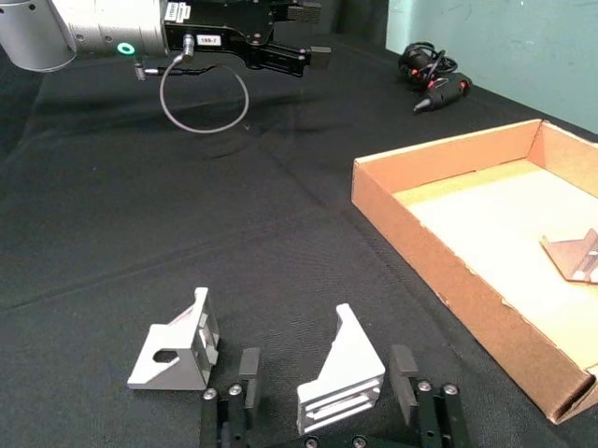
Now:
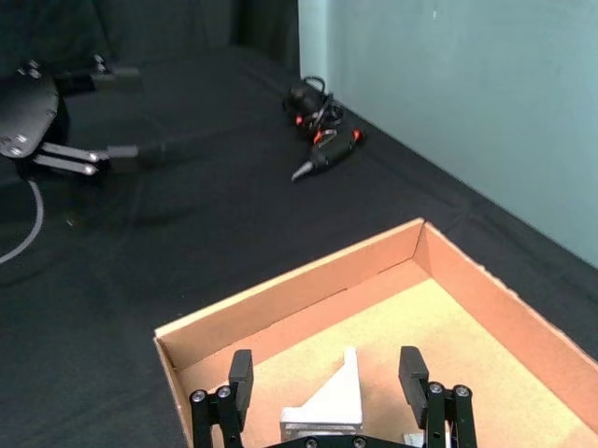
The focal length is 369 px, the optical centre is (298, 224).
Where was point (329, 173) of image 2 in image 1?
[441, 111]
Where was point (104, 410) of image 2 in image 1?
[312, 218]
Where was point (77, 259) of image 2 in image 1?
[259, 147]
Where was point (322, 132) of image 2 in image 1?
[435, 80]
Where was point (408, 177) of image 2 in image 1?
[511, 115]
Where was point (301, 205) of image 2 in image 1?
[424, 127]
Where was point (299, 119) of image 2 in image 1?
[414, 71]
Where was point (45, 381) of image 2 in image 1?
[264, 202]
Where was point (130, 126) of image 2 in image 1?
[268, 79]
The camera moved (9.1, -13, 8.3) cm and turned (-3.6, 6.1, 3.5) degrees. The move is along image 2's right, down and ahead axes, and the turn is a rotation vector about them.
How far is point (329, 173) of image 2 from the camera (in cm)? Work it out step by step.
In image 1: (441, 111)
Lens distortion: small
Corrected for the turn = (441, 111) rotated by (3.6, -6.1, -3.5) degrees = (392, 82)
Disparity in y = 82 - 173 = -91 px
Pixels from centre = 82 - 224 = -142 px
Depth = (focal length * move down - pixels from centre * move ahead) / disparity = (369 * (-13) - (-142) * 8.3) / (-91) = (-4797 - (-1178.6)) / (-91) = -3618.4 / (-91) = 39.8 cm
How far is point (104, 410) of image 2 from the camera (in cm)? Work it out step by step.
In image 1: (312, 218)
Lens distortion: small
Corrected for the turn = (312, 218) rotated by (3.6, -6.1, -3.5) degrees = (272, 195)
Disparity in y = 195 - 410 = -215 px
Pixels from centre = 195 - 224 = -29 px
Depth = (focal length * move down - pixels from centre * move ahead) / disparity = (369 * (-13) - (-29) * 8.3) / (-215) = (-4797 - (-240.7)) / (-215) = -4556.3 / (-215) = 21.2 cm
